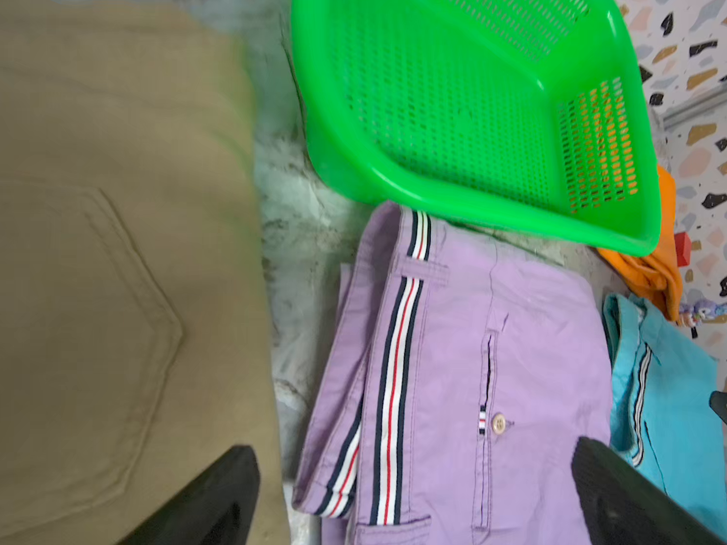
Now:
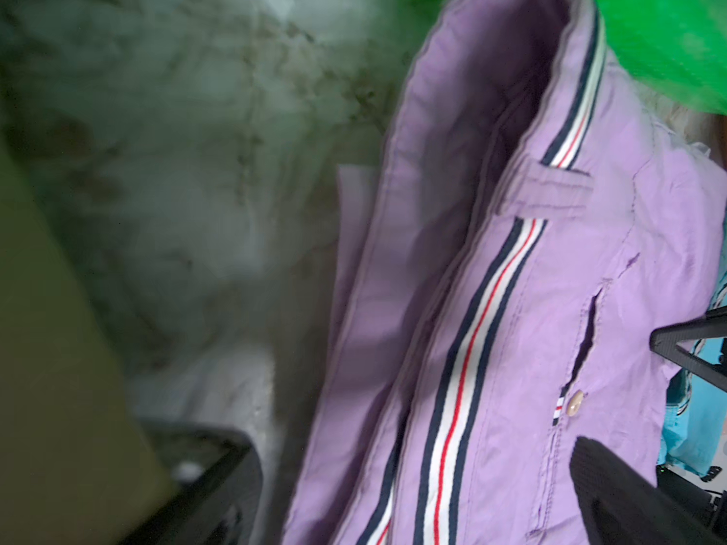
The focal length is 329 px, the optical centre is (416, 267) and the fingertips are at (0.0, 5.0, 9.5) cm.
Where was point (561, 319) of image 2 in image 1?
[462, 348]
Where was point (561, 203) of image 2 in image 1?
[426, 274]
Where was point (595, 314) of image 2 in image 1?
[490, 352]
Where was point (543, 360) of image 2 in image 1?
[456, 373]
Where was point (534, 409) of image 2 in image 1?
[456, 406]
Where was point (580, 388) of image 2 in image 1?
[500, 411]
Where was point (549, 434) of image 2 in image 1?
[478, 438]
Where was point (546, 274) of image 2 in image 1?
[434, 311]
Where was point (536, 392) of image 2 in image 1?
[455, 394]
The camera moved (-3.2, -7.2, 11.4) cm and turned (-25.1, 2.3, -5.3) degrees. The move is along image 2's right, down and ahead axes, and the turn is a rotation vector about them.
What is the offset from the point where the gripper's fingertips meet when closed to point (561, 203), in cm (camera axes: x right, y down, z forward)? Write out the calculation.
Match in image 1: (426, 274)
Lens distortion: small
Corrected for the turn = (426, 274) rotated by (25.1, -2.3, 5.3) degrees = (419, 122)
Parallax in x = 419 − 561 = -142 px
Pixels from centre = 419 − 416 = 3 px
Depth = (focal length × move right − pixels from centre × move ahead) ÷ parallax = (329 × (-3.2) − 3 × 11.4) ÷ (-142) = (-1052.8 − 34.2) ÷ (-142) = -1087 ÷ (-142) = 7.7 cm
Right of the camera = (x − centre x) × depth ÷ focal length = (561 − 416) × 7.7 ÷ 329 = 3.4 cm
Down from the camera = (y − centre y) × depth ÷ focal length = (203 − 267) × 7.7 ÷ 329 = -1.5 cm
From the fingertips = (right, down, depth) − fingertips = (3.4, -1.5, 7.7) − (0.0, 5.0, 9.5) = (3.4, -6.5, -1.8) cm
Would the fingertips close on that exact spot? no
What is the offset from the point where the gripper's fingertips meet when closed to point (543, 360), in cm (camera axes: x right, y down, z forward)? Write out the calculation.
Match in image 1: (456, 373)
Lens distortion: small
Corrected for the turn = (456, 373) rotated by (25.1, -2.3, 5.3) degrees = (438, 228)
Parallax in y = 228 − 360 = -132 px
Pixels from centre = 228 − 267 = -39 px
Depth = (focal length × move down − pixels from centre × move ahead) ÷ parallax = (329 × (-7.2) − (-39) × 11.4) ÷ (-132) = (-2368.8 − (-444.6)) ÷ (-132) = -1924.2 ÷ (-132) = 14.6 cm
Right of the camera ≈ 5.6 cm
Down from the camera ≈ 3.8 cm
From the fingertips = (right, down, depth) − fingertips = (5.6, 3.8, 14.6) − (0.0, 5.0, 9.5) = (5.6, -1.2, 5.1) cm
Would the fingertips close on that exact spot? no
